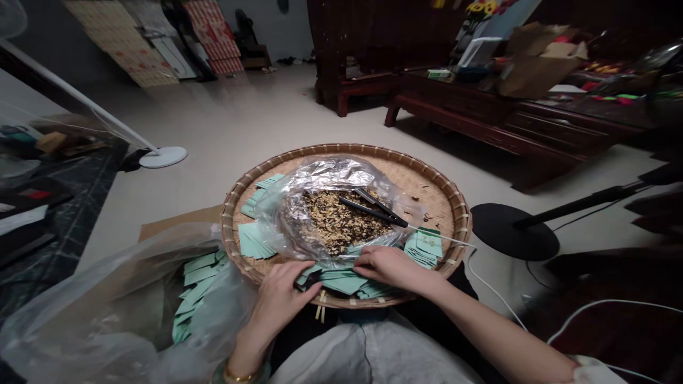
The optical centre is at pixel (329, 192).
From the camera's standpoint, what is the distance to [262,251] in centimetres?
41.9

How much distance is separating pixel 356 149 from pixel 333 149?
9.5 cm

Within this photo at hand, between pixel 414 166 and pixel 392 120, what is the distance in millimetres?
1344

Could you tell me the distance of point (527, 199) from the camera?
1.124 meters

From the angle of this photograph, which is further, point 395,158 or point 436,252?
point 395,158

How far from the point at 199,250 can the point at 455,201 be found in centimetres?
93.9

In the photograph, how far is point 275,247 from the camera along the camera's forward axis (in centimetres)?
34.2

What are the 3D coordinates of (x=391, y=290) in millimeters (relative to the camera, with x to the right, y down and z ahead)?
(114, 242, 308)

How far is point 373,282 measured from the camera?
0.320m

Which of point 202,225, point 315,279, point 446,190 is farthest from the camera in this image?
point 446,190

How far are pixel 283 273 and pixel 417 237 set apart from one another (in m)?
0.323

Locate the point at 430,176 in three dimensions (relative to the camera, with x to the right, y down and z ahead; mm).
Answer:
(342, -67, 564)

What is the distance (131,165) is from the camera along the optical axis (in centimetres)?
147.4

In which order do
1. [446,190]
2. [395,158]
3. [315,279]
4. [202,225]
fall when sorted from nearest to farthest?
1. [315,279]
2. [202,225]
3. [446,190]
4. [395,158]

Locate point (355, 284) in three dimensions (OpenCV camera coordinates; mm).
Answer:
(47, 221, 299)

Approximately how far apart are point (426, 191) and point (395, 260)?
0.394 metres

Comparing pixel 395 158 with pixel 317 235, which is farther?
pixel 395 158

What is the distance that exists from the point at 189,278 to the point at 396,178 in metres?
0.941

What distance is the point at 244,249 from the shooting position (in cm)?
42.8

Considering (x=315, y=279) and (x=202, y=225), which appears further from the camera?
(x=202, y=225)

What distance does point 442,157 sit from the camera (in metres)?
1.510

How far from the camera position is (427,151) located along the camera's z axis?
157.4 cm

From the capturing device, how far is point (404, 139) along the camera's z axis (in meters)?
1.727
